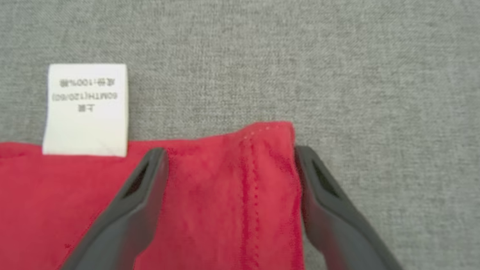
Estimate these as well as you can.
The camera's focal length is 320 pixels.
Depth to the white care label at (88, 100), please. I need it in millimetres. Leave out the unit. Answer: 107
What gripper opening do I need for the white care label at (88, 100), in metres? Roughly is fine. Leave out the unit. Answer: 0.03
